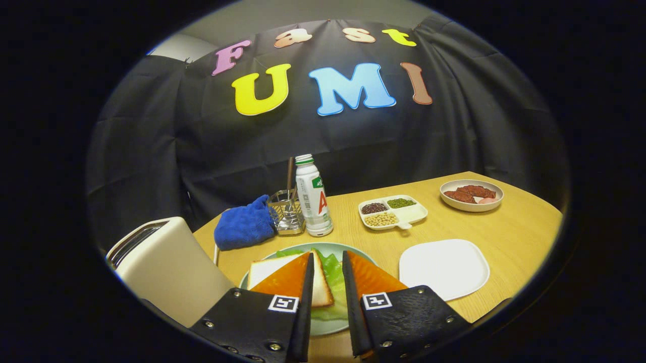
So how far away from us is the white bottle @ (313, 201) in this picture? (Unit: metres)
That's 0.343 metres.
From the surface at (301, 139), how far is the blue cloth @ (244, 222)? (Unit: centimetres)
About 44.6 centimetres.
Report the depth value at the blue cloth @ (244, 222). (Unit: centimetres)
Maybe 37.9 centimetres.
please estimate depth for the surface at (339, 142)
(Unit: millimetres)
It's 655 millimetres away.
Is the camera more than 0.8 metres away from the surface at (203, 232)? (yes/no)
no
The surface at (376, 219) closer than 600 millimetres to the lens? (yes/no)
yes
